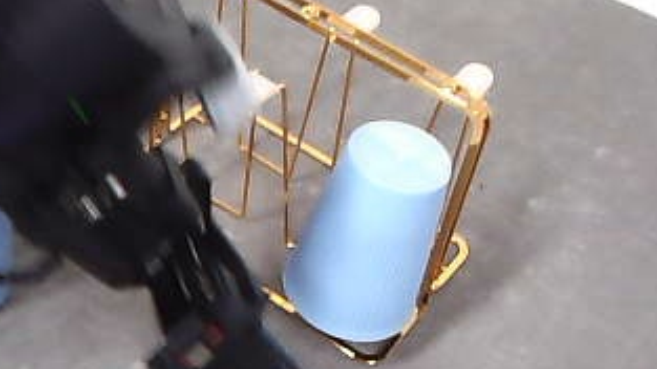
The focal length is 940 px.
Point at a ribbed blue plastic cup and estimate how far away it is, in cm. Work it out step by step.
Position in the image: (355, 269)
Endpoints: (327, 332), (428, 132)
Span in pixels = √((428 - 327)² + (332 - 132)²) = 224 px
Actual span ≈ 12.7 cm
Depth = focal length × actual span / span in pixels = 940 × 12.7 / 224 = 53.3 cm
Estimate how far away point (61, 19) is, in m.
0.314
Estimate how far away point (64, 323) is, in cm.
57.3
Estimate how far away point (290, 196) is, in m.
0.655
